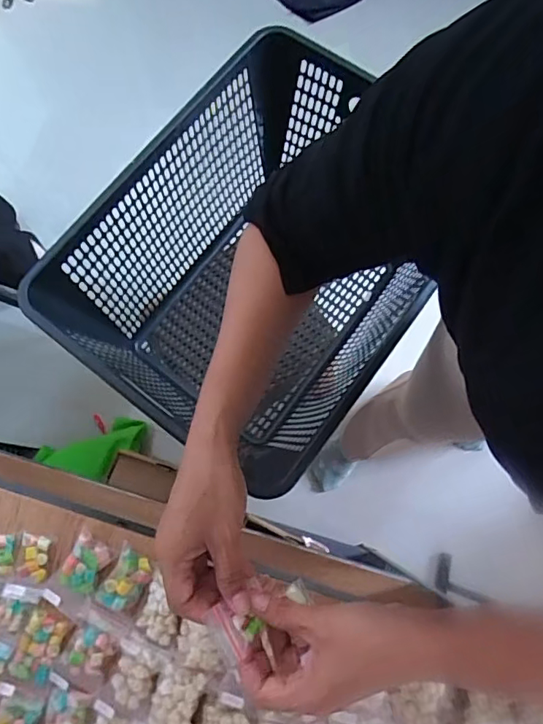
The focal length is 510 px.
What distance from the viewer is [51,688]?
46.6cm

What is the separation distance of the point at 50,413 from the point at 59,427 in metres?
0.045

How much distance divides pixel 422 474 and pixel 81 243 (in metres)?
0.995

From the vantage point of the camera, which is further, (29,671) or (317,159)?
(29,671)

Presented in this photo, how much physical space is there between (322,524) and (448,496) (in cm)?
31.4

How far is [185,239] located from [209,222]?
0.057m

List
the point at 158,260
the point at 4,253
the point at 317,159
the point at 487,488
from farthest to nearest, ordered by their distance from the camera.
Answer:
the point at 487,488, the point at 4,253, the point at 158,260, the point at 317,159

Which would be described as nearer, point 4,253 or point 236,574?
point 236,574

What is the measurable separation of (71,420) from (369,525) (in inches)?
32.34

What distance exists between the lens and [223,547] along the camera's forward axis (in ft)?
1.230

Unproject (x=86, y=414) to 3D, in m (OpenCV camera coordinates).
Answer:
(-0.500, 0.140, 1.361)

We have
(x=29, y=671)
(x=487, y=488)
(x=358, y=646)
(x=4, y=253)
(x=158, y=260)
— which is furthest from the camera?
(x=487, y=488)

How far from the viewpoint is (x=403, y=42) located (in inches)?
60.23

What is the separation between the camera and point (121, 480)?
104.6cm

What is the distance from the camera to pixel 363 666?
34.4 cm

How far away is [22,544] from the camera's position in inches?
19.48

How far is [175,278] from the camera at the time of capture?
90.3 cm

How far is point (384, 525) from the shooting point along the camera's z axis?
127.1 centimetres

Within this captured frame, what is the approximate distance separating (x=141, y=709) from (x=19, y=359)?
1.124m

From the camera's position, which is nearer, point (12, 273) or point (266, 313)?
point (266, 313)

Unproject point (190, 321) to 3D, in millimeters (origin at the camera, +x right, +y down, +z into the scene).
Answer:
(-148, -75, 913)

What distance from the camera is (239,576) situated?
0.377 m

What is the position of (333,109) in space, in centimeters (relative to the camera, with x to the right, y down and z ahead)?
(9.4, -39.0, 77.3)
